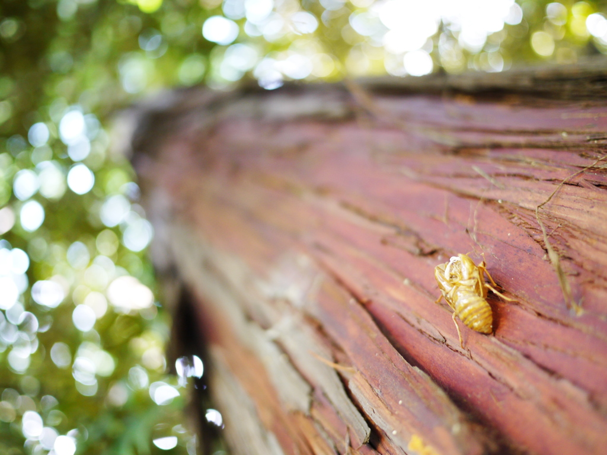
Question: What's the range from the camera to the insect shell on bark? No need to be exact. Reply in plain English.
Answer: Around 13 cm.

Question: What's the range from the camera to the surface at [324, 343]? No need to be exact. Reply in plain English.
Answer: Around 18 cm.

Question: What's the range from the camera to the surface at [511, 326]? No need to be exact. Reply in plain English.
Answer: Around 13 cm.

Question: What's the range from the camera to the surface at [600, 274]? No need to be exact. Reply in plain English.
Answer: Around 12 cm.

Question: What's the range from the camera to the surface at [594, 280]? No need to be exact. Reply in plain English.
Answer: Around 12 cm.

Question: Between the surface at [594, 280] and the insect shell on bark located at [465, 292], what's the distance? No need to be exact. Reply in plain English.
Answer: 3 cm or so.

